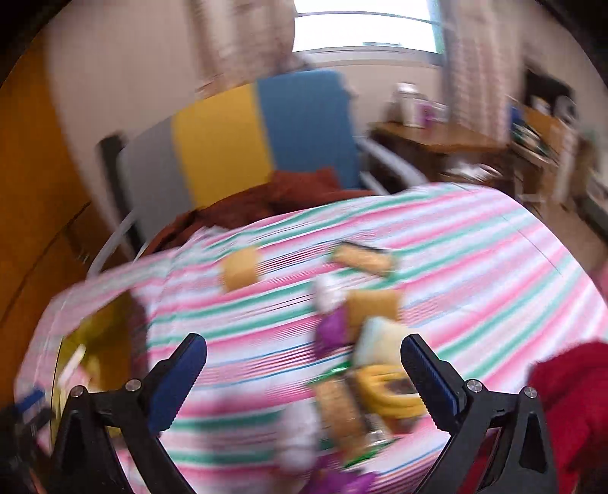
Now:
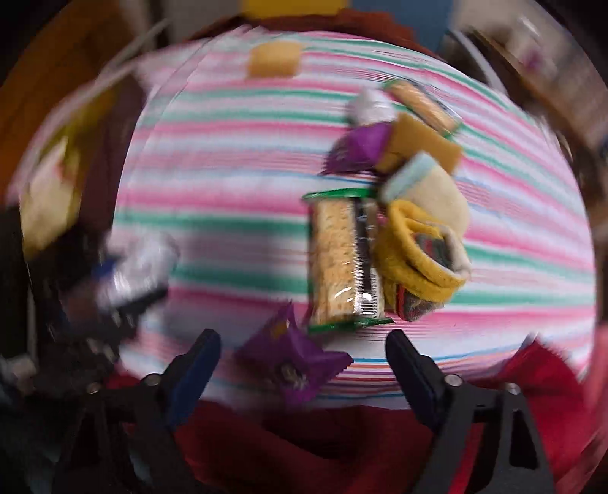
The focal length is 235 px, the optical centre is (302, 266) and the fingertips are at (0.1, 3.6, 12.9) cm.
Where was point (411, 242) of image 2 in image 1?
[384, 390]
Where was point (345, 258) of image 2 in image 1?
[350, 416]
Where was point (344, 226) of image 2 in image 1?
[340, 395]
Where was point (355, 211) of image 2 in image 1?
[344, 382]
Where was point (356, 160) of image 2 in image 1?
[331, 344]
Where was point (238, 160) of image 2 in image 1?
[247, 370]
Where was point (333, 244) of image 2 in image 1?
[338, 410]
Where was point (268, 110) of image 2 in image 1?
[254, 319]
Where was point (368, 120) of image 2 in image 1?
[327, 305]
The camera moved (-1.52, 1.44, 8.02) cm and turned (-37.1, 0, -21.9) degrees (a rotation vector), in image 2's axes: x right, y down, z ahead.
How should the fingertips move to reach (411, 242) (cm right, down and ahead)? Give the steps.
Match in image 1: (384, 390)
Lens distortion: too large to triangulate
Depth by eye ≈ 12.3 cm
Right of the camera ≈ 6.2 cm
Down from the camera ≈ -1.3 cm
From the fingertips = (right, down, depth) - fingertips = (6.2, -1.3, 12.3) - (0.1, 3.6, 12.9) = (6.1, -4.9, -0.6) cm
If I closed now, would that point be between the fingertips? no
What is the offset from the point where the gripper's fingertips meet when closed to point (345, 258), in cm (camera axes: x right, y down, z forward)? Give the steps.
Match in image 1: (350, 416)
Lens distortion: too large to triangulate
Depth by eye ≈ 16.1 cm
Right of the camera = (x - centre x) * depth / focal length = (345 - 302) * 16.1 / 235 = 2.9 cm
Down from the camera = (y - centre y) * depth / focal length = (258 - 266) * 16.1 / 235 = -0.5 cm
From the fingertips = (right, down, depth) - fingertips = (2.9, -0.5, 16.1) - (0.1, 3.6, 12.9) = (2.8, -4.1, 3.2) cm
If I closed now, would that point be between the fingertips? no
